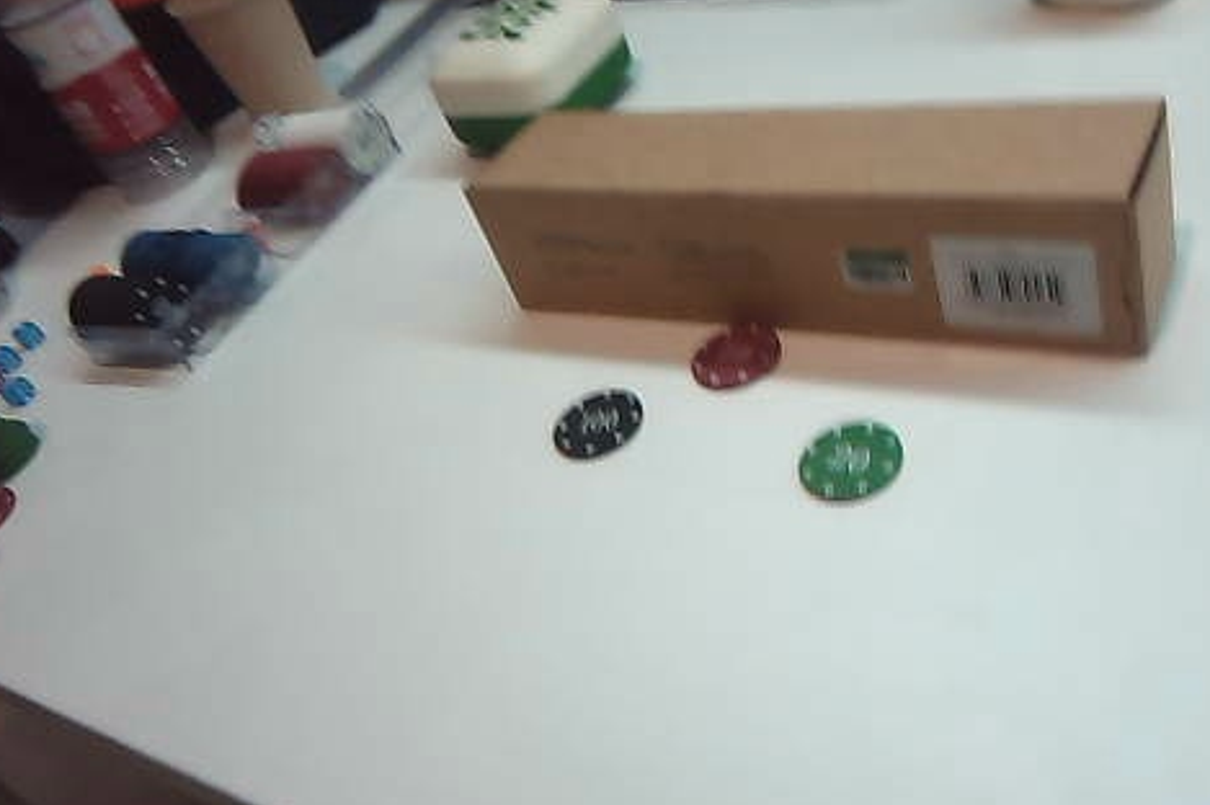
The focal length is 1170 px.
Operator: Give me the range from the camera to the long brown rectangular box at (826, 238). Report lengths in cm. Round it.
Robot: 45cm.
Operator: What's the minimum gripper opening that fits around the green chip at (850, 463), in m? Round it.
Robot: 0.04m.
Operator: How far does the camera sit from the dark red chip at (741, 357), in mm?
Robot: 486mm.
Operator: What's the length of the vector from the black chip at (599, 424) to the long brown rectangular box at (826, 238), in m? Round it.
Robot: 0.12m.
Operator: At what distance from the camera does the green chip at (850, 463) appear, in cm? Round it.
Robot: 42cm.
